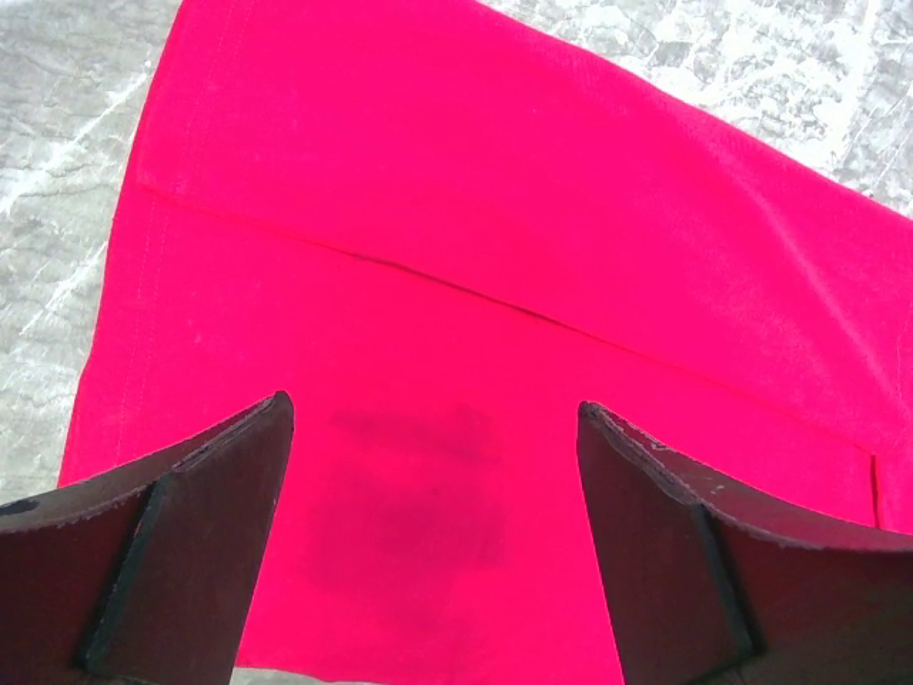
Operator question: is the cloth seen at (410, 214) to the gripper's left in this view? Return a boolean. True
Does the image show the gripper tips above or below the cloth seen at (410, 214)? Below
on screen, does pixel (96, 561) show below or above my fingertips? Below
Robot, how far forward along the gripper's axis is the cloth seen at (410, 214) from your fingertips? 13 cm
